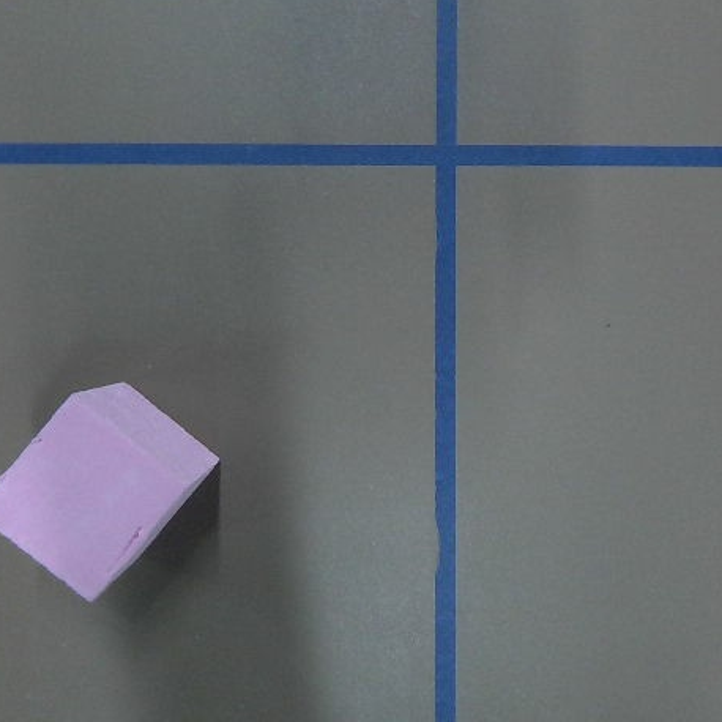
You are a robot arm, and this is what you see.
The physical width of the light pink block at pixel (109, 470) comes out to 8.0 cm.
